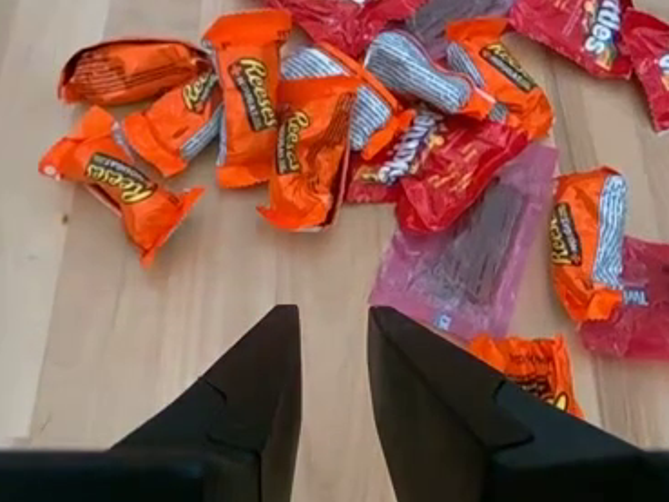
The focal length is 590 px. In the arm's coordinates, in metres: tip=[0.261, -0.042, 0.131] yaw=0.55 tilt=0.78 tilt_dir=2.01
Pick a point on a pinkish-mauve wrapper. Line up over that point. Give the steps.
Pinkish-mauve wrapper: pixel (412, 289)
Where the gripper would land: (280, 420)
Offset right in the image ≈ 0.058 m
Offset up in the image ≈ 0.057 m
Image right, in the arm's axes = (cos(yaw), sin(yaw)) = (cos(0.55), sin(0.55)) = (0.853, 0.523)
Image up, in the arm's axes = (-sin(yaw), cos(yaw)) = (-0.523, 0.853)
Move = offset right × image right + offset up × image up = 0.058 × (0.853, 0.523) + 0.057 × (-0.523, 0.853) = (0.020, 0.079) m
New position = tip + move = (0.261, -0.042) + (0.020, 0.079) = (0.281, 0.037) m
Distance to move = √(0.020² + 0.079²) = 0.081 m
Lined up to begin with (within 0.02 m)? 0.081 ≥ 0.02, so no
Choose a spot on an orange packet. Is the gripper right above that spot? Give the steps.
Orange packet: pixel (89, 158)
Where the gripper would land: (280, 420)
Offset right in the image ≈ -0.084 m
Offset up in the image ≈ 0.104 m
Image right, in the arm's axes = (cos(yaw), sin(yaw)) = (cos(0.55), sin(0.55)) = (0.853, 0.523)
Image up, in the arm's axes = (-sin(yaw), cos(yaw)) = (-0.523, 0.853)
Move = offset right × image right + offset up × image up = -0.084 × (0.853, 0.523) + 0.104 × (-0.523, 0.853) = (-0.126, 0.045) m
New position = tip + move = (0.261, -0.042) + (-0.126, 0.045) = (0.135, 0.003) m
Distance to move = √((-0.126)² + 0.045²) = 0.134 m
Lined up (within 0.02 m)? 0.134 ≥ 0.02, so no
